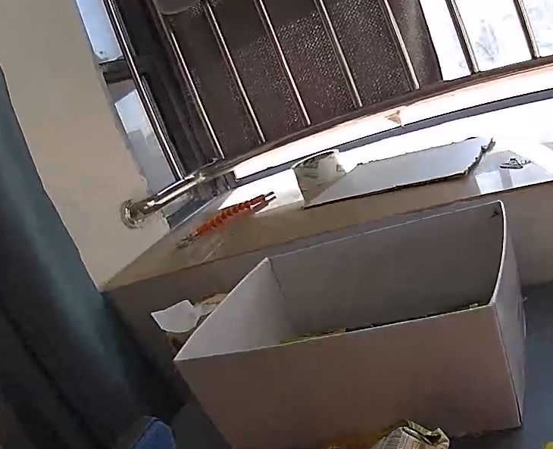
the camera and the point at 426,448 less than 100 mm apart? no
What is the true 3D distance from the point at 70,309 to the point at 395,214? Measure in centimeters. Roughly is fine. Roughly 55 cm in a straight line.
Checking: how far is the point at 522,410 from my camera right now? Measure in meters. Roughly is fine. It's about 0.31 m away.
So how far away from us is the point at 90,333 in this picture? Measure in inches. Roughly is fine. It's 30 in away.
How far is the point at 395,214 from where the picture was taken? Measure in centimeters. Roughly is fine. Somewhere near 54 cm.
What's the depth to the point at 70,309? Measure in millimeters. That's 737 mm.
